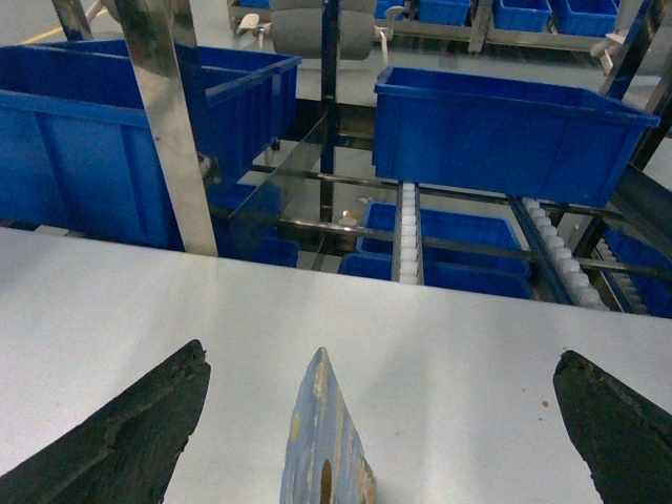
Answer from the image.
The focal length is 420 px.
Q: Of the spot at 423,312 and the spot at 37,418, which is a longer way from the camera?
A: The spot at 423,312
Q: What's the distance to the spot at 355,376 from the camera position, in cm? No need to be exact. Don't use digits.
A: Thirty-four centimetres
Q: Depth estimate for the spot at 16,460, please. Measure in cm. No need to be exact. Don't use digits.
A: Twenty-nine centimetres
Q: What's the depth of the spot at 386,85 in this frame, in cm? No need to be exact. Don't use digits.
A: Seventy-one centimetres
